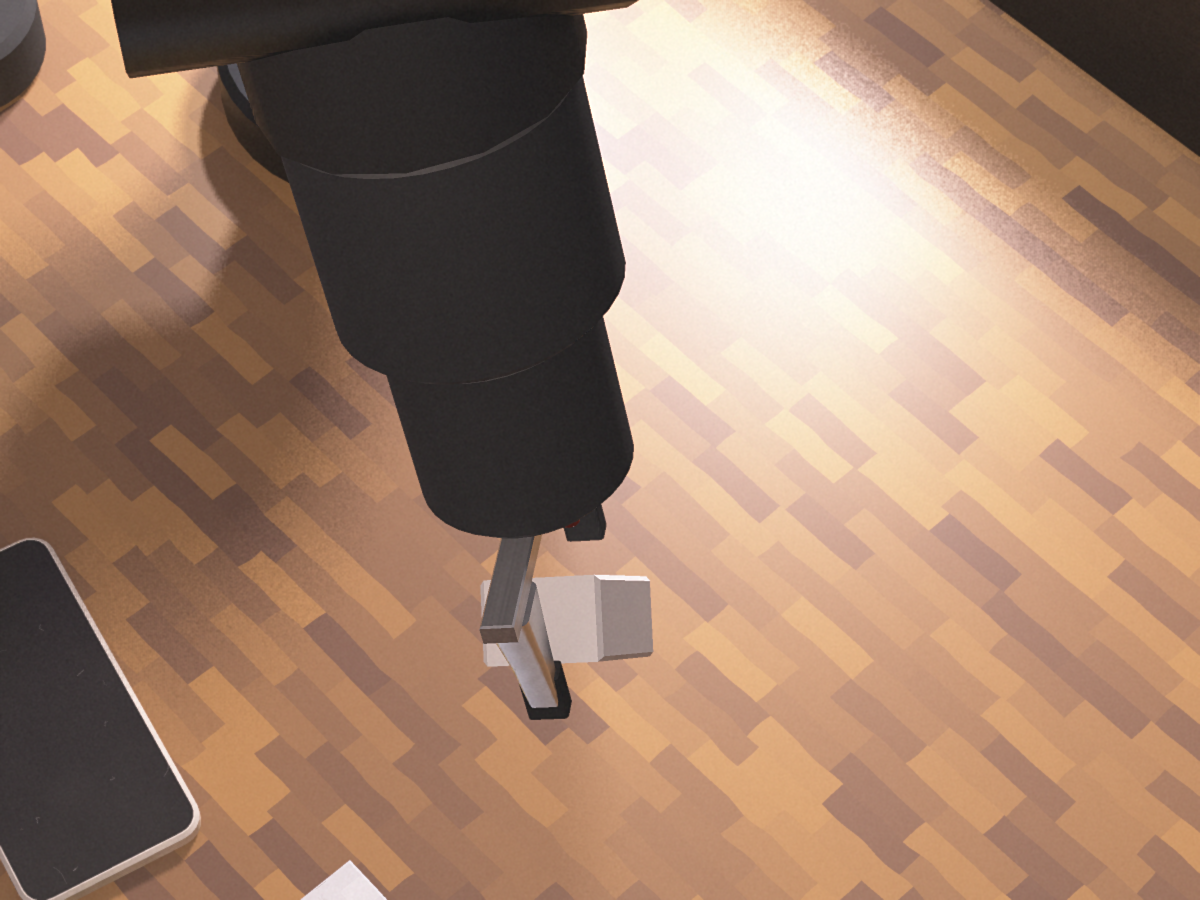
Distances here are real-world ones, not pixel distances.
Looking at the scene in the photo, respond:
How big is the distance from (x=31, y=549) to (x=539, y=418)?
450 mm

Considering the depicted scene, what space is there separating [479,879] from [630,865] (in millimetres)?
56

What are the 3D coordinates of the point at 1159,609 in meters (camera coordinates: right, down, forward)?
(0.218, 0.062, 1.074)

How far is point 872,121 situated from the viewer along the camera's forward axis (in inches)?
47.53

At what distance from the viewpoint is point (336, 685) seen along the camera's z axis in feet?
3.447

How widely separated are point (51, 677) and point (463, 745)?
15.8 centimetres

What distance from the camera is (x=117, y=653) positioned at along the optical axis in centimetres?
105.7

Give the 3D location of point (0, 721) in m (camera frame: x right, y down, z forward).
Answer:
(-0.224, 0.102, 1.031)

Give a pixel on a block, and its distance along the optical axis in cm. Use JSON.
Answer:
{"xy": [590, 618], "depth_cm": 71.8}

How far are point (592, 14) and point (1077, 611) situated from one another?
0.361m

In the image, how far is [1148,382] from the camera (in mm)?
1133

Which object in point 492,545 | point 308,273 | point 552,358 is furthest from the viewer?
point 308,273

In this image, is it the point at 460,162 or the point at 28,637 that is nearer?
the point at 460,162

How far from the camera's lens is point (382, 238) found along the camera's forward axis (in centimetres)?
63.0

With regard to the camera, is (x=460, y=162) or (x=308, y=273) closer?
(x=460, y=162)

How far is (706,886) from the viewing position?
3.304ft

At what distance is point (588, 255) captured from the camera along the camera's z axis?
2.139 ft

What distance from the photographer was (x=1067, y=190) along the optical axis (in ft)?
3.896
